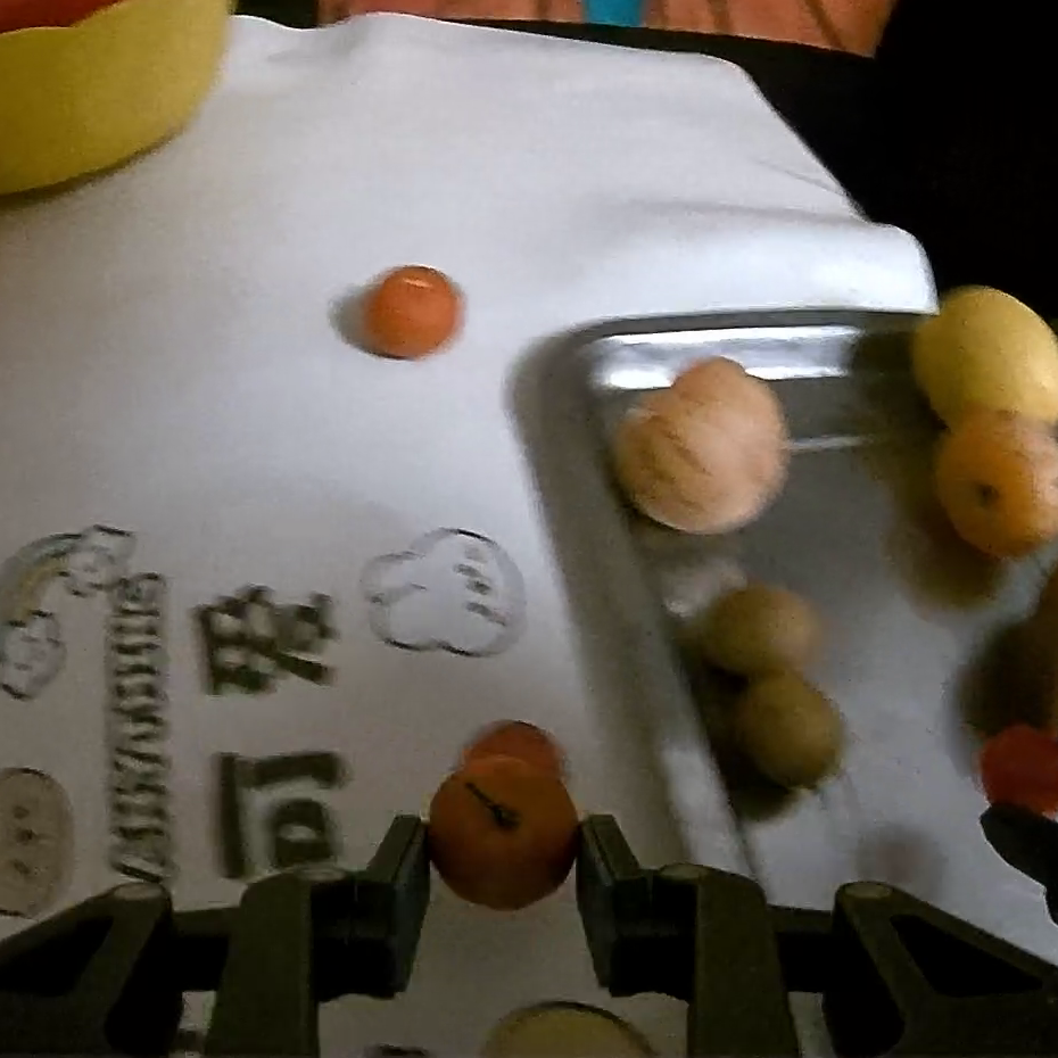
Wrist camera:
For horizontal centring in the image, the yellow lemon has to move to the left.
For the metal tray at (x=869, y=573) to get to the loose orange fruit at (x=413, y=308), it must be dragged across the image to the left.
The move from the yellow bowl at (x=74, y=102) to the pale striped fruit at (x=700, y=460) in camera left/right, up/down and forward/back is 226 millimetres right, 172 millimetres down and 51 millimetres back.
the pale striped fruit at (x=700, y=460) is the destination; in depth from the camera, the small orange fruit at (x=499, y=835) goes farther
